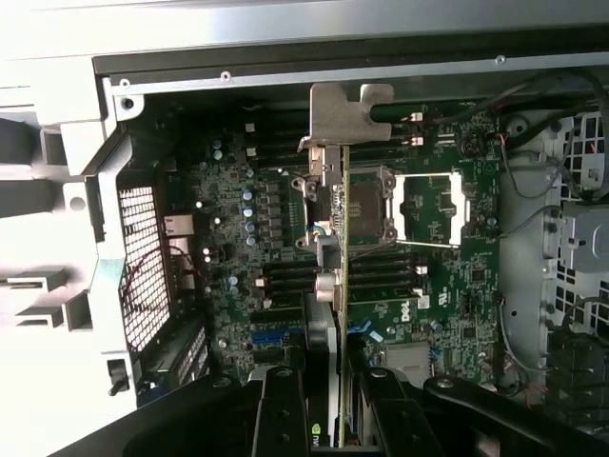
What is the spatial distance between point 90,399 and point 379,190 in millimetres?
364

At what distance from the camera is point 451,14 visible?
0.591ft

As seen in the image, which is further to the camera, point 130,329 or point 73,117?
point 130,329

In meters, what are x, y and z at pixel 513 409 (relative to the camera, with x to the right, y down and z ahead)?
(0.051, 0.043, 0.090)

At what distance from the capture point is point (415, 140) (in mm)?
321

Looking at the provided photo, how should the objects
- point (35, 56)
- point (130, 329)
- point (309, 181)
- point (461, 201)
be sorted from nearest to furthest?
point (35, 56) < point (130, 329) < point (461, 201) < point (309, 181)

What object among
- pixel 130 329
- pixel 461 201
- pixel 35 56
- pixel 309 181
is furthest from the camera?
pixel 309 181

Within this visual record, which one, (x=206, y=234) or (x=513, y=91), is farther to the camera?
(x=206, y=234)

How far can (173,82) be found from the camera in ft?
0.60

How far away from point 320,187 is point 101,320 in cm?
20.5

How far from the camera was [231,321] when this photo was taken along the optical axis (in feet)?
1.19

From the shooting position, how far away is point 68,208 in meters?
0.21

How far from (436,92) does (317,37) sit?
0.16 meters

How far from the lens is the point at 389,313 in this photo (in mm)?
364

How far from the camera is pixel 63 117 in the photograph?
0.605ft

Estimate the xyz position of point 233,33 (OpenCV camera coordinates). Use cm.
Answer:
(-3.4, -9.6, 17.9)

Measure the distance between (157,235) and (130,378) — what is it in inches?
5.00

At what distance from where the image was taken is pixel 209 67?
0.601 ft

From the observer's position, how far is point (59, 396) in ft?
1.27

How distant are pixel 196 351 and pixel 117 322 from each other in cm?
12.7

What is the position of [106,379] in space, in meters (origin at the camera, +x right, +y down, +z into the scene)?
(-0.111, 0.082, 0.209)

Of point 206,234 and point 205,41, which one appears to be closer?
point 205,41

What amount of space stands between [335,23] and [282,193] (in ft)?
0.58
